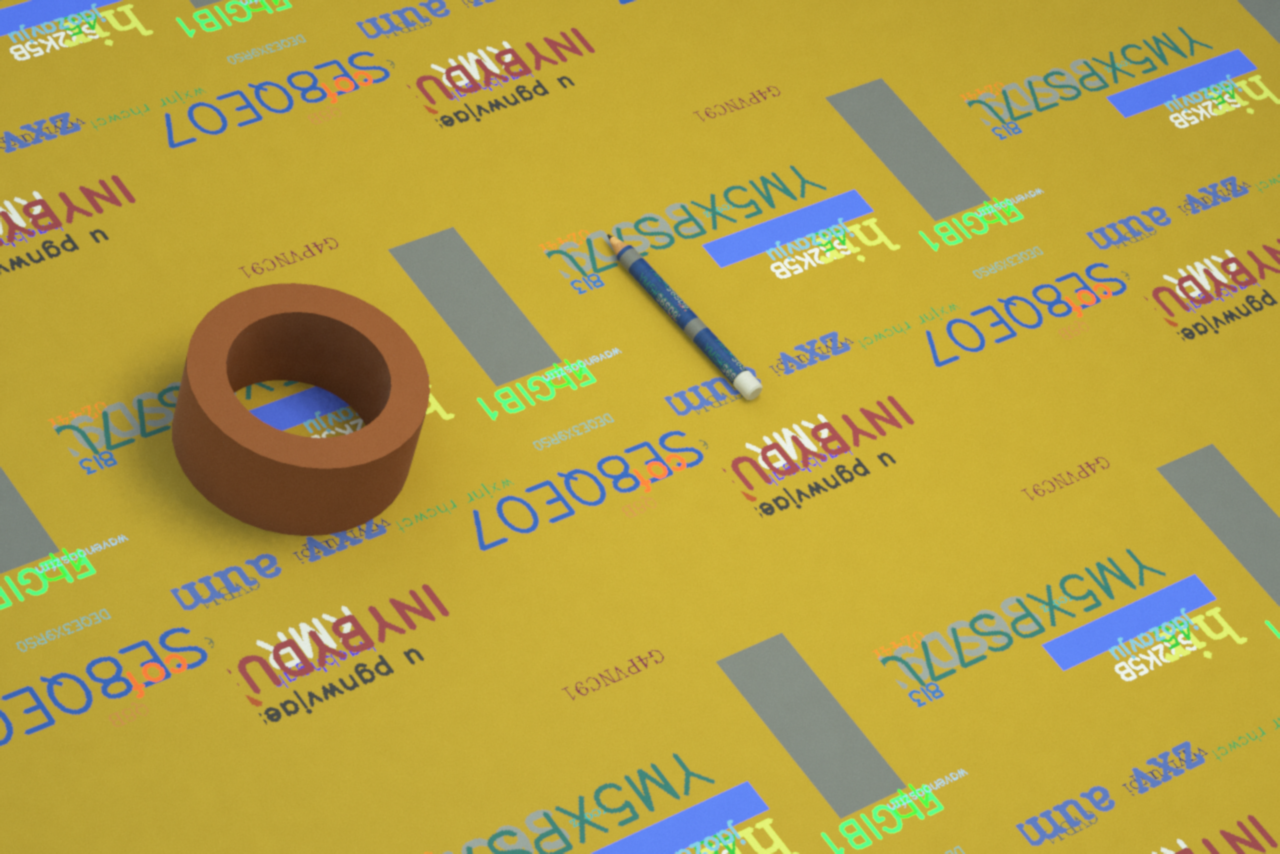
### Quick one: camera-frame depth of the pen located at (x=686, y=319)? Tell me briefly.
1.89 m or so.

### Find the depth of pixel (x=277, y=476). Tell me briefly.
I'd estimate 1.73 m.

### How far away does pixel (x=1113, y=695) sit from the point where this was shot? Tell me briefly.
The camera is 1.81 m from pixel (x=1113, y=695).

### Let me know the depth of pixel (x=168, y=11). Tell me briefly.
1.96 m, roughly.

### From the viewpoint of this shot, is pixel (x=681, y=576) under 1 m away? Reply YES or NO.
NO

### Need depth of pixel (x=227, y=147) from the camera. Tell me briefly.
Depth: 1.91 m.

